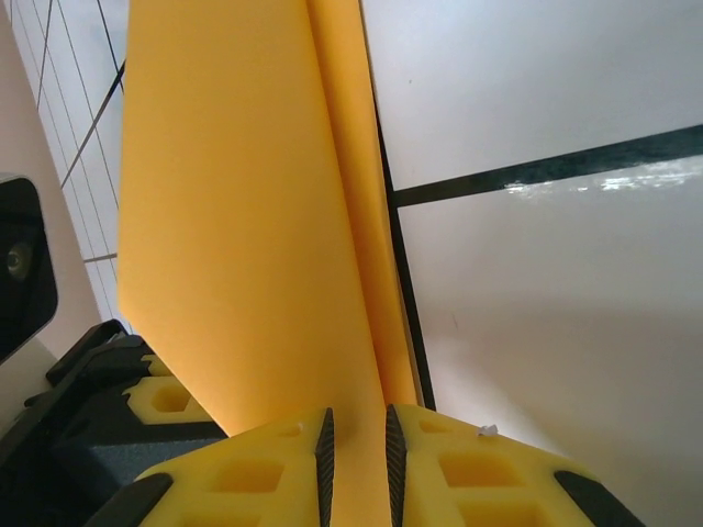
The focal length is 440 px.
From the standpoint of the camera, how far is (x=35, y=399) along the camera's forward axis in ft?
0.410

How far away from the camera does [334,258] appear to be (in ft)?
0.328

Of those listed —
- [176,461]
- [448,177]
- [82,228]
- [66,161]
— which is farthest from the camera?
[82,228]

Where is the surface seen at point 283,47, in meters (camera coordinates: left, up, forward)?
(0.015, 0.049, 0.096)

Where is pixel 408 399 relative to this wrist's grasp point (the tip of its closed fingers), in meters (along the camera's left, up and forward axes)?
(-0.013, 0.001, 0.019)

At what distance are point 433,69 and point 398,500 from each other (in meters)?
0.081

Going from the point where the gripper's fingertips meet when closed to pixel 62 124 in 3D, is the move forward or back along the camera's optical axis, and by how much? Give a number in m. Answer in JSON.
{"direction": "forward", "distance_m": 0.347}

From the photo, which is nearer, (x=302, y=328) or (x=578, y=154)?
(x=578, y=154)

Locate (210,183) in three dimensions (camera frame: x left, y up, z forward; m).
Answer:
(0.031, 0.019, 0.095)

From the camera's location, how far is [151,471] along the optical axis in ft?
0.211

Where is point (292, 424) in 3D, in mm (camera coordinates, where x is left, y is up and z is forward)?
(11, -29, 80)

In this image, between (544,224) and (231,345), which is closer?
(544,224)

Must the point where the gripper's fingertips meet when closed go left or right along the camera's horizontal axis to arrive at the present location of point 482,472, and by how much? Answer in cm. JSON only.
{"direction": "right", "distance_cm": 1.9}

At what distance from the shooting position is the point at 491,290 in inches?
3.51

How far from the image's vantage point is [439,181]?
0.301 ft

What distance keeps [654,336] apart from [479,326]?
0.033m

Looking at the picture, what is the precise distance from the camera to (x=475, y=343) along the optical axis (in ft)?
0.316

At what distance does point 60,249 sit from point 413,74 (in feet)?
2.136

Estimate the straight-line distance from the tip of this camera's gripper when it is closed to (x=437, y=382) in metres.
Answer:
0.026

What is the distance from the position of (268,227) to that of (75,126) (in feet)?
1.274

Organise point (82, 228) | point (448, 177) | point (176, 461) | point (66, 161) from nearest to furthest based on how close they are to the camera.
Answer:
point (176, 461) → point (448, 177) → point (66, 161) → point (82, 228)

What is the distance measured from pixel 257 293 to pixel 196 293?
0.014 meters

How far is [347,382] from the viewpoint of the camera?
0.103 metres

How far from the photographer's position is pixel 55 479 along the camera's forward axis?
0.108 metres

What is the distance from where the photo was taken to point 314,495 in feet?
0.202

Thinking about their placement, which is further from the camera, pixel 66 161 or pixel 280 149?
pixel 66 161
